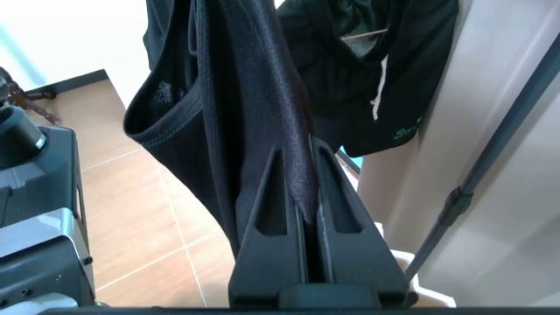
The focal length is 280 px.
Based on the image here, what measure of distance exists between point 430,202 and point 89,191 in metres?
1.573

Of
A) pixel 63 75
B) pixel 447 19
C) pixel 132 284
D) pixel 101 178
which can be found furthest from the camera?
pixel 63 75

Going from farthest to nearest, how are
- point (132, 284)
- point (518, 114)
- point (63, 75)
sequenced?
point (63, 75) > point (132, 284) > point (518, 114)

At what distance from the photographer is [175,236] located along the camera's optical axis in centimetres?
128.0

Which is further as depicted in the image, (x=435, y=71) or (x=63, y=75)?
(x=63, y=75)

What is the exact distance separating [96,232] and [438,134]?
144.0cm

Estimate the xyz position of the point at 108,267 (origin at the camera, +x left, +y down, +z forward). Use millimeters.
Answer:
(726, 458, 1185)

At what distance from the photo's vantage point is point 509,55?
536 millimetres

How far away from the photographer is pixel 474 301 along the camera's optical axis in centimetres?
89.4

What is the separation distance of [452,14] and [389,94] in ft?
0.635

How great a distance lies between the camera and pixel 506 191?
641 millimetres

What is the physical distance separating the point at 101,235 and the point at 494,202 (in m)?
1.486

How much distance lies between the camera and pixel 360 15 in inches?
21.57

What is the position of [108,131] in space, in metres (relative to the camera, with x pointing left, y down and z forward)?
(1.082, -0.174, 1.769)

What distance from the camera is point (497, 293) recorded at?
795mm

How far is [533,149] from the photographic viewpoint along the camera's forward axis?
0.553m

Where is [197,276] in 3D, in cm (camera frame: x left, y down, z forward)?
(33.6, 48.2, 115.3)

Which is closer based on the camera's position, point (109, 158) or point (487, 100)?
point (487, 100)

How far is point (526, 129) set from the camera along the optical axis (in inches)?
21.46

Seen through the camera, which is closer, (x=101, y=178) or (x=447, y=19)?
(x=447, y=19)

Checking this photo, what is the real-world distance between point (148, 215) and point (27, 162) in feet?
3.238

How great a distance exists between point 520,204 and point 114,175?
169.1cm

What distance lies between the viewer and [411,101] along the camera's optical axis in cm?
69.0
